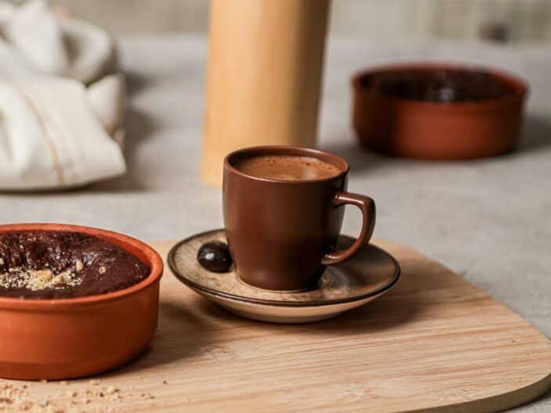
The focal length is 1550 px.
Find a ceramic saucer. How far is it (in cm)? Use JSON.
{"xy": [287, 303], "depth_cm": 78.1}
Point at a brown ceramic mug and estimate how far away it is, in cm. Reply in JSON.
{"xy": [288, 216], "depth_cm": 78.6}
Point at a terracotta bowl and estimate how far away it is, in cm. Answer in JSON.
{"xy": [39, 320], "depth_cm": 71.9}
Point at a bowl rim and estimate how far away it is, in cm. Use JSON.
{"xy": [36, 304], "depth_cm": 71.5}
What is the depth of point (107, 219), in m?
1.031
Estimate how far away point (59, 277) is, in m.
0.765
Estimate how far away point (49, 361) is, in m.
0.726
